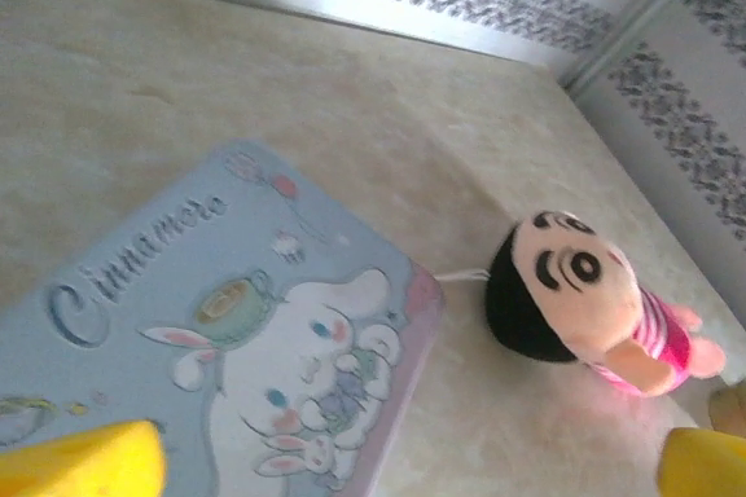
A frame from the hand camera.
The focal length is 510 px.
| forward distance from the jaw tips along the gripper's pointing direction to the doll | 200 millimetres |
